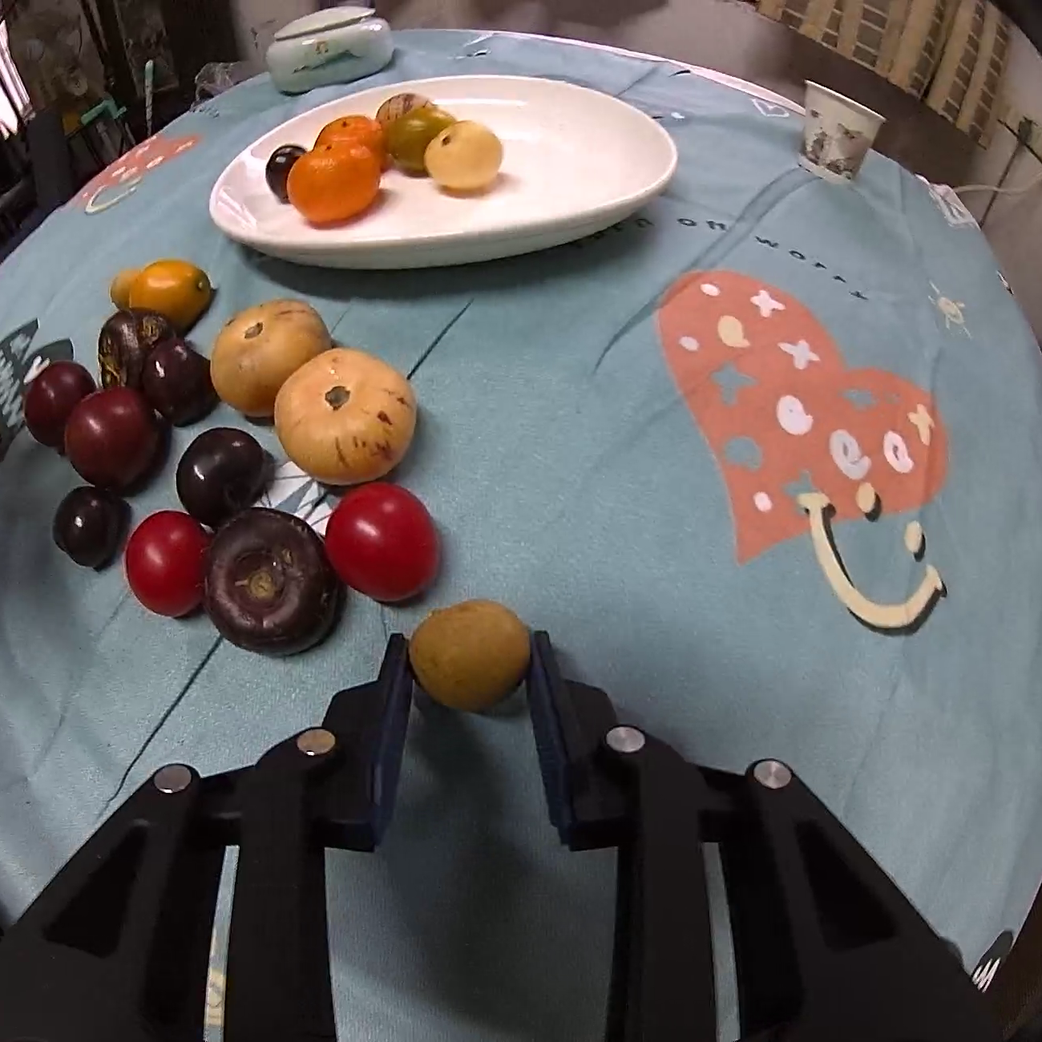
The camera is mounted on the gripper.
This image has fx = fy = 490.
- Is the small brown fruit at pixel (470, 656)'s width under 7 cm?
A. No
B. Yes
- B
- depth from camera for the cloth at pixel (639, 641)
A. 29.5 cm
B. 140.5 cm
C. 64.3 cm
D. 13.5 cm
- D
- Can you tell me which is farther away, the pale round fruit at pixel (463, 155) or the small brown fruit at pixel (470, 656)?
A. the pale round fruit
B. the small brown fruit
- A
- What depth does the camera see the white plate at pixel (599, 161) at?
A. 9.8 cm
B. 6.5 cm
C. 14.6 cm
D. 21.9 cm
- D
